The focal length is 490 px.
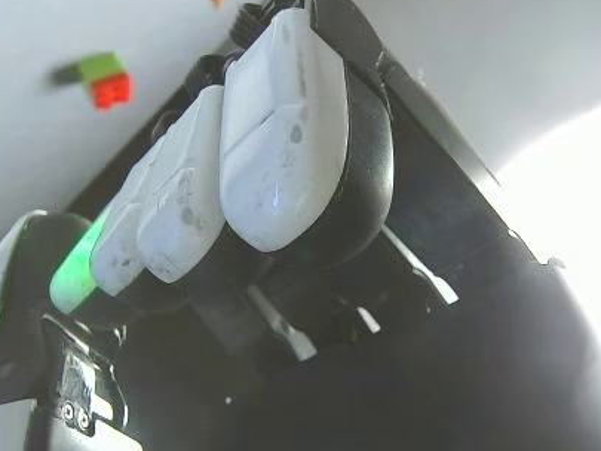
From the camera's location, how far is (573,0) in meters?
0.506

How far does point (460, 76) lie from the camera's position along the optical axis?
0.597 meters

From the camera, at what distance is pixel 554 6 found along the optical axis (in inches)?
20.40

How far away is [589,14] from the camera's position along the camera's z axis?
0.505 meters

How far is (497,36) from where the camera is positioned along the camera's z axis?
557 mm

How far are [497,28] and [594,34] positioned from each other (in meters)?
0.099

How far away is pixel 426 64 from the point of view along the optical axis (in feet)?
2.023

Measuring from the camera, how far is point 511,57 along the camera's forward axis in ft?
1.834

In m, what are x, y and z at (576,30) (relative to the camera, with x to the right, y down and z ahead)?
(0.292, -0.207, 0.517)

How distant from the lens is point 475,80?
590 millimetres

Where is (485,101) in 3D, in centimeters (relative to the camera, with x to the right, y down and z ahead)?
(22.5, -15.0, 59.4)

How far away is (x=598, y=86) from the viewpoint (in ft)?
1.729

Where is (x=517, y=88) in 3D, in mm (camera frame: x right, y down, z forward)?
(252, -160, 569)
